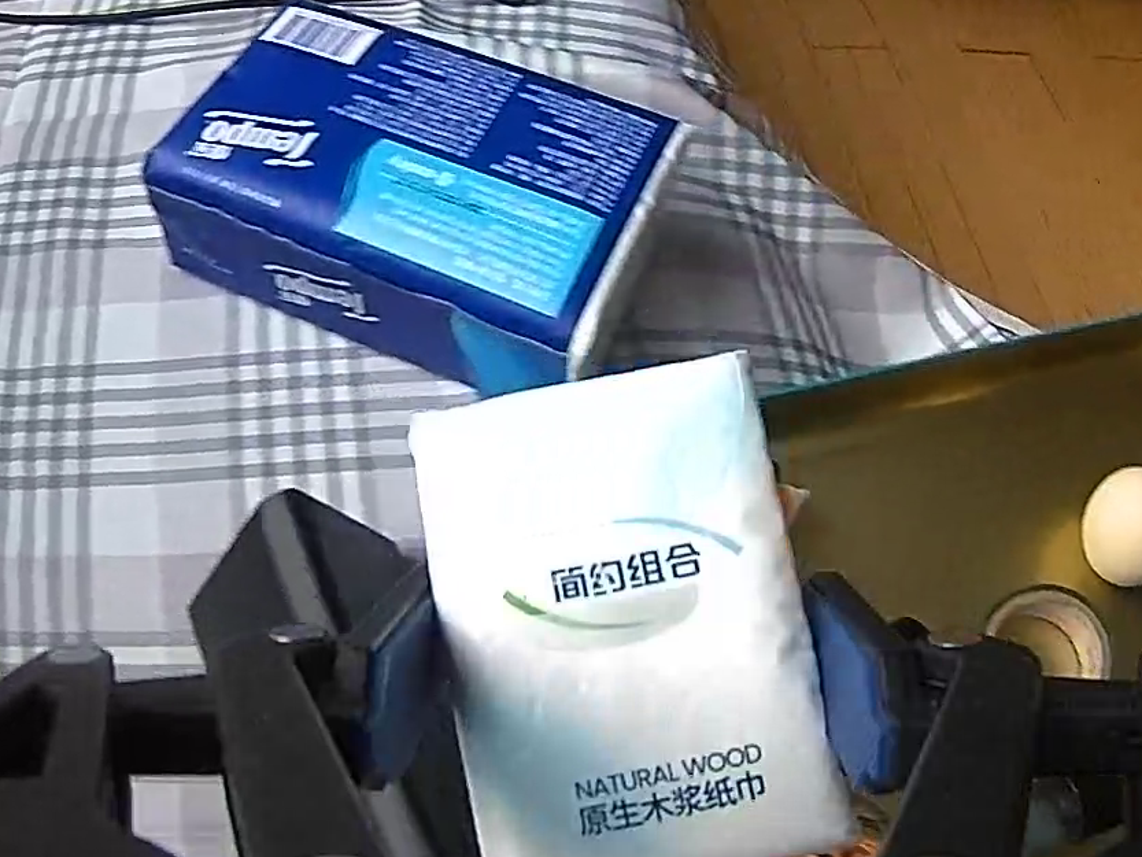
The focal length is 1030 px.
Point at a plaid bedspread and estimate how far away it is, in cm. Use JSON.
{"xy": [82, 418], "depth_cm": 30.8}
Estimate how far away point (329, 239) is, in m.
0.29
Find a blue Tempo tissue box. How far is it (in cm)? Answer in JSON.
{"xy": [433, 202], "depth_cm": 29.9}
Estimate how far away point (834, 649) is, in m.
0.12
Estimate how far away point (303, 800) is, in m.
0.07
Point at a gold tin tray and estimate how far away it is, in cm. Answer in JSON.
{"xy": [952, 475], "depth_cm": 32.8}
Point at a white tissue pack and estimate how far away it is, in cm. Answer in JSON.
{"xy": [639, 709], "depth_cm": 12.2}
